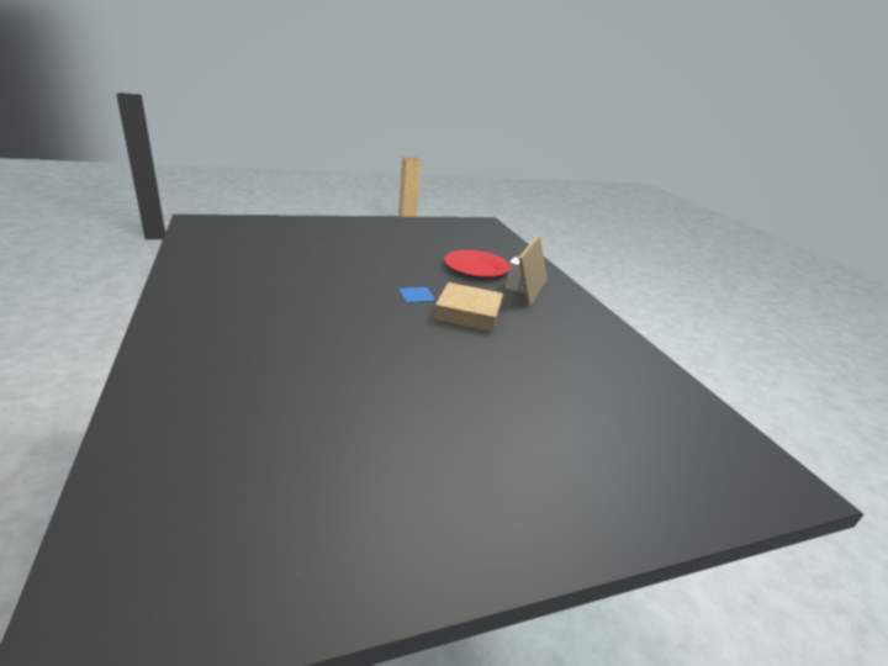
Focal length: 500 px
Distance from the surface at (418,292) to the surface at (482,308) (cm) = 17.5
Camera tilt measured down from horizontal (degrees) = 30
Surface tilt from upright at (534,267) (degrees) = 21
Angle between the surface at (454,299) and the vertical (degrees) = 90
